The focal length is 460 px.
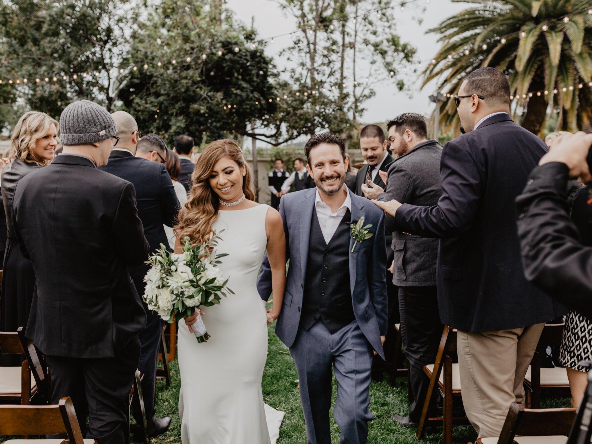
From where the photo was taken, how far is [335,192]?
9.53ft

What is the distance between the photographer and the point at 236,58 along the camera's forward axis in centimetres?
1203

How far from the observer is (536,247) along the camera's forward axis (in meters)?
1.28

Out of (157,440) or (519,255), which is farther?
(157,440)

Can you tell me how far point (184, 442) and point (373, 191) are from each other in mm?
2163

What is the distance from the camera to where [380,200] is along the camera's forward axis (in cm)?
313

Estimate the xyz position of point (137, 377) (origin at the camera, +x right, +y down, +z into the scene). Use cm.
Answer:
(-117, 115, 336)

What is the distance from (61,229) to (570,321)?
3.02 m

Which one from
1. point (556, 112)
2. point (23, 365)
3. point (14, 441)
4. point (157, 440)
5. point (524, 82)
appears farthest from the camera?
point (556, 112)

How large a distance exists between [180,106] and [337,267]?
995cm

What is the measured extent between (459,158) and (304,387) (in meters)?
1.72

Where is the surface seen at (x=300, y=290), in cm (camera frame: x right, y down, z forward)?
(3, 43, 291)

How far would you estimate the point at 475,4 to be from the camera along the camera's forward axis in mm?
12258

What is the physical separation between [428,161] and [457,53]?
10.1 meters

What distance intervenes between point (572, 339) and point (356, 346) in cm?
131

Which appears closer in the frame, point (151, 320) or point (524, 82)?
point (151, 320)

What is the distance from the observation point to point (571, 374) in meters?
2.91

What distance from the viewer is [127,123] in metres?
3.72

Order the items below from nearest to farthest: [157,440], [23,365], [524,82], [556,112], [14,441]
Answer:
[14,441] < [23,365] < [157,440] < [524,82] < [556,112]

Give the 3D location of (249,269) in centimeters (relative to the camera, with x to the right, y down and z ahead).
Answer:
(-30, 31, 293)

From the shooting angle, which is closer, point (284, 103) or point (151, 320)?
point (151, 320)

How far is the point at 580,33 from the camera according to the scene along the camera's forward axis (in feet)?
33.0

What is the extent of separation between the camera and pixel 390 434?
12.2 feet
